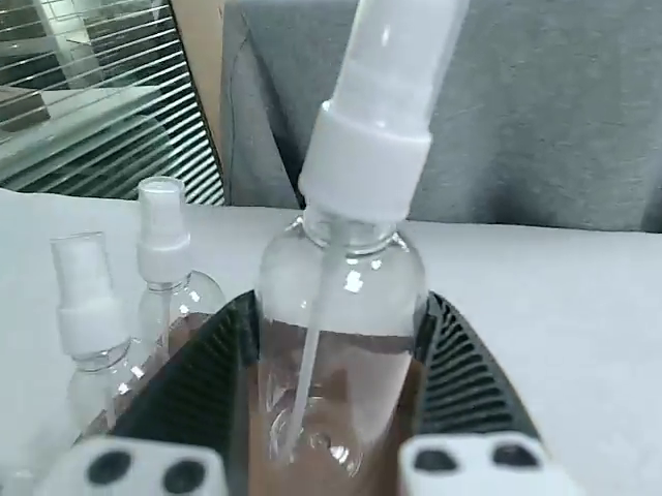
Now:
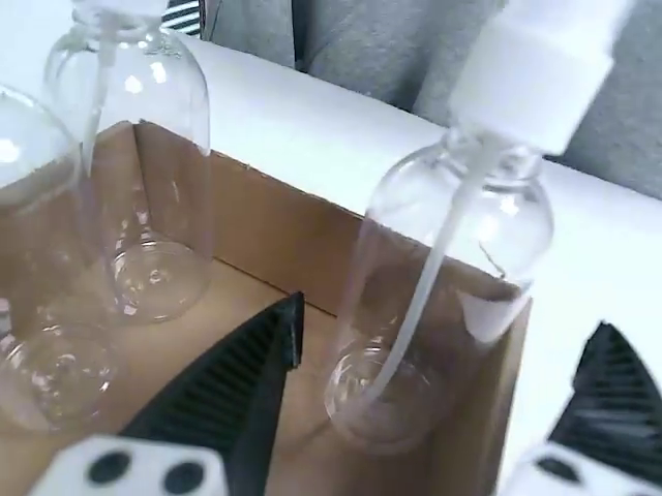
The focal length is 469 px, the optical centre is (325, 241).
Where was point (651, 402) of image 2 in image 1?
on the gripper
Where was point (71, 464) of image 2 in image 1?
on the gripper
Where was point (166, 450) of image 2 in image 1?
on the gripper
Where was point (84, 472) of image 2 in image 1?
on the gripper
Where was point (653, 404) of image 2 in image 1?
on the gripper
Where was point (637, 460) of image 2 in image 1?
on the gripper
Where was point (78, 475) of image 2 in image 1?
on the gripper
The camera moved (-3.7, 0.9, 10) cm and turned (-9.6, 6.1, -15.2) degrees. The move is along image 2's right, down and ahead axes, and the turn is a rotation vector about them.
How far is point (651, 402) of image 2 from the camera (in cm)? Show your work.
Match in image 1: it moves with the camera, so can't triangulate
Depth by eye ≈ 8.5 cm
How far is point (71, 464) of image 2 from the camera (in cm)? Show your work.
Match in image 1: it moves with the camera, so can't triangulate
Depth by eye ≈ 7.2 cm
